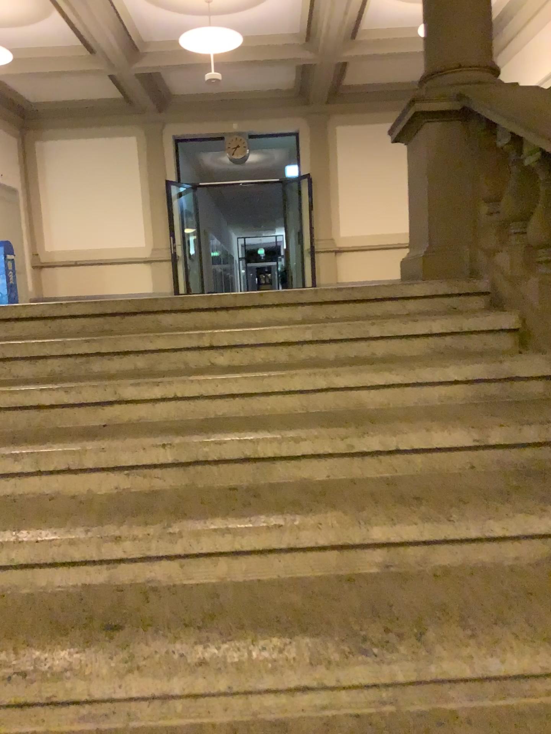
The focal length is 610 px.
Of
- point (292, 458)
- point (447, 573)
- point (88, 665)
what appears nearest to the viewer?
point (88, 665)

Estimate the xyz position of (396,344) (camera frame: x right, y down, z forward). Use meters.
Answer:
(0.50, -0.06, 2.52)

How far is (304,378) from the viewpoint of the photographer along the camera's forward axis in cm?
233

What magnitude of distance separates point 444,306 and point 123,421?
1.51m

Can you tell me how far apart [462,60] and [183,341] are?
6.85 feet

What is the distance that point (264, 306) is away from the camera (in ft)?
9.30

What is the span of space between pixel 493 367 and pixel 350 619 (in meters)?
1.25

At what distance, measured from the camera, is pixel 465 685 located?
1.28 m

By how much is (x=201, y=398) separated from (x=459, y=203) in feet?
5.89

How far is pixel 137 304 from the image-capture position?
9.61ft

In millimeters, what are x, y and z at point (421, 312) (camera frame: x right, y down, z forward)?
(662, -208, 2736)

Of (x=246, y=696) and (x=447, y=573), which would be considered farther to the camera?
(x=447, y=573)

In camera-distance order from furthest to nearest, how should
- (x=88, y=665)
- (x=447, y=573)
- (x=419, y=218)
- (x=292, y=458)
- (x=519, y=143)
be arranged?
(x=419, y=218) > (x=519, y=143) > (x=292, y=458) > (x=447, y=573) > (x=88, y=665)

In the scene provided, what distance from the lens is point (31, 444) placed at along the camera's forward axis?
205cm

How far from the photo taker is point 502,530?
5.20ft

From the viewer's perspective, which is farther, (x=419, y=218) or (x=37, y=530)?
(x=419, y=218)

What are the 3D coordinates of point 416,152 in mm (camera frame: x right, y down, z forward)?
(745, -1088, 3205)

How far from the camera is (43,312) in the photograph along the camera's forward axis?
9.65ft

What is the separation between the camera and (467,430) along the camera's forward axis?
197 cm

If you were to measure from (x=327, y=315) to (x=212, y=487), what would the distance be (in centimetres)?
116

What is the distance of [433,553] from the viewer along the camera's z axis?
1.62 metres

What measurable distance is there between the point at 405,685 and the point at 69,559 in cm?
89
